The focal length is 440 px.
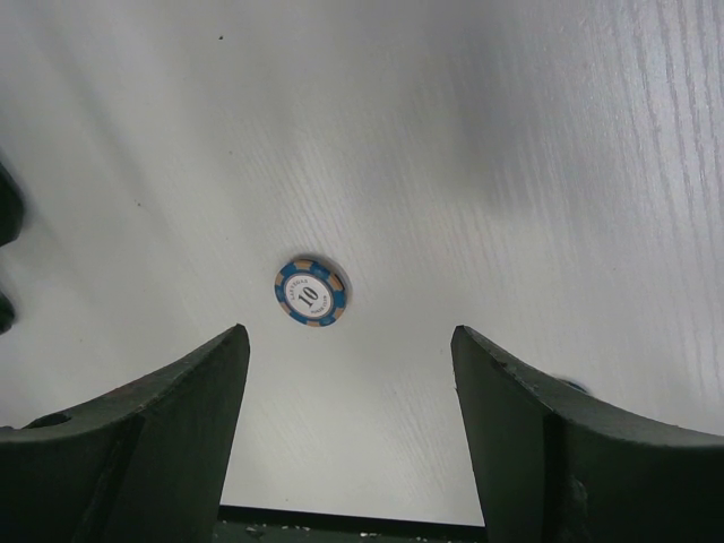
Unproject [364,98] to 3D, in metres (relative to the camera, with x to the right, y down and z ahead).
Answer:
(0.001, -0.072, 0.180)

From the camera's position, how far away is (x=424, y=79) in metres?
0.17

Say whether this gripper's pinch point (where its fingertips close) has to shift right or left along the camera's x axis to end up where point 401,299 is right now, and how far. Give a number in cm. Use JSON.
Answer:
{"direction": "right", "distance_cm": 2.3}

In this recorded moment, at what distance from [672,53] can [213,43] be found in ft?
0.57

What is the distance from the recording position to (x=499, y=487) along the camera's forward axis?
101 millimetres

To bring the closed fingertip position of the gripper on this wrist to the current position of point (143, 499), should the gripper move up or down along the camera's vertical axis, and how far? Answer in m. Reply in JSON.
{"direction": "down", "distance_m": 0.018}

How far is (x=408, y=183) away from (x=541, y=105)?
0.195ft

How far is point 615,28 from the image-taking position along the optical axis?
143mm

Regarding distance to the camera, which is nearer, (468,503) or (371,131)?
(371,131)

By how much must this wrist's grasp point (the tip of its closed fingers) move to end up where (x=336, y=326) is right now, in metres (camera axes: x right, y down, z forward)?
(-0.010, 0.008, 0.097)

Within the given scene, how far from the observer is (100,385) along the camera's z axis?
1.183ft

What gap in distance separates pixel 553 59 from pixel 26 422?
54.7cm

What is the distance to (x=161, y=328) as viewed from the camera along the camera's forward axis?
298mm

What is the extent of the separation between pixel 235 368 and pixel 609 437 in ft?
0.33

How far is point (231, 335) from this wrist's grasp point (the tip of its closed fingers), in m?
0.04

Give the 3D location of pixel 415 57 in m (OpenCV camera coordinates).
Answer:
(0.020, -0.082, 0.166)

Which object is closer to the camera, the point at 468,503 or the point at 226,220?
the point at 226,220

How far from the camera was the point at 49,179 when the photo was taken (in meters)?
0.26

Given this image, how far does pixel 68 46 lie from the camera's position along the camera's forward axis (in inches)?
8.36

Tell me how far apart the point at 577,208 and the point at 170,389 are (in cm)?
15.8

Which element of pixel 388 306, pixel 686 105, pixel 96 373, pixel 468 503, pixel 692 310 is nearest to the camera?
pixel 686 105

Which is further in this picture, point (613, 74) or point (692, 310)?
point (692, 310)

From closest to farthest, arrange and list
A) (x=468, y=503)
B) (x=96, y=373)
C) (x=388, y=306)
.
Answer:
(x=388, y=306)
(x=468, y=503)
(x=96, y=373)

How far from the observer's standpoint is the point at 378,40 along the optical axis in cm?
16.7

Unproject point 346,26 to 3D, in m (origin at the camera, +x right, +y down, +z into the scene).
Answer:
(-0.006, -0.095, 0.169)

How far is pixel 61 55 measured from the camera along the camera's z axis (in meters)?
0.22

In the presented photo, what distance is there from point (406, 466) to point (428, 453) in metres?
0.02
